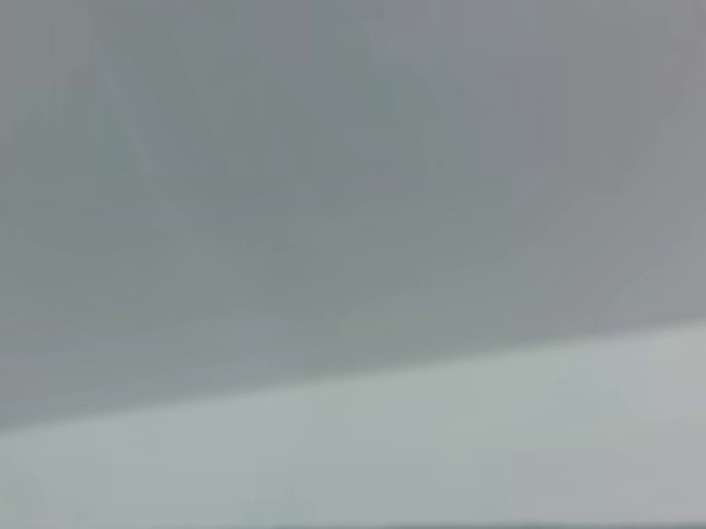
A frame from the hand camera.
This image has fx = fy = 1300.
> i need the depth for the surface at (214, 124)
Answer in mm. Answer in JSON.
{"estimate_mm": 519}
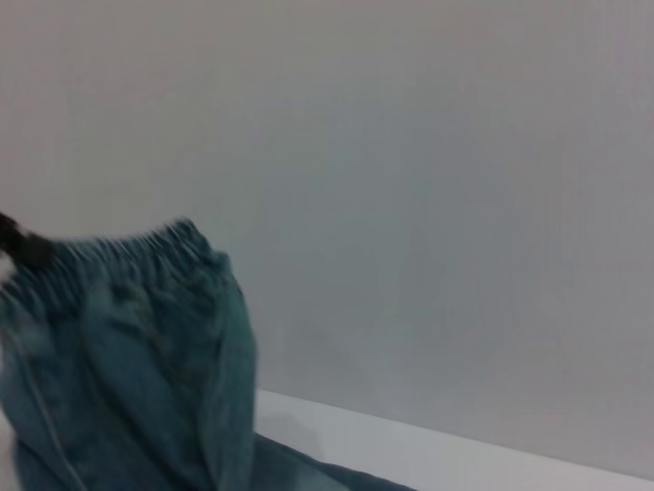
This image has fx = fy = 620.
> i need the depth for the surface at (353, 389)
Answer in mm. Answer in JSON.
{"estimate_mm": 540}
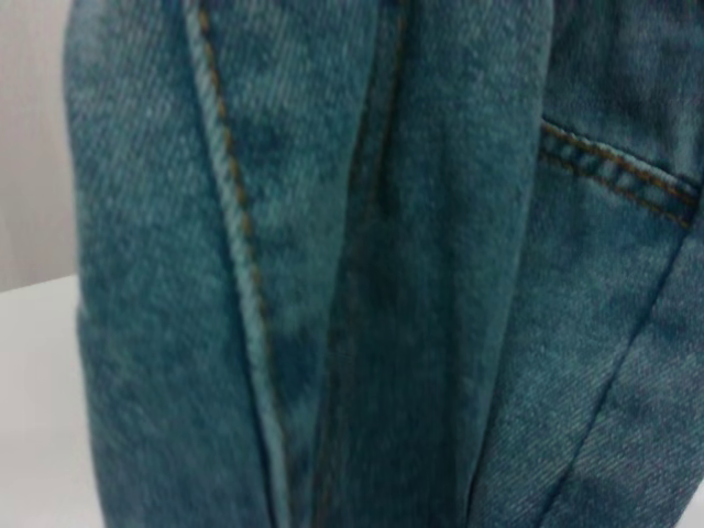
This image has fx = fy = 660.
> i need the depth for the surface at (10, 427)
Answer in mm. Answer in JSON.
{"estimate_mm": 414}
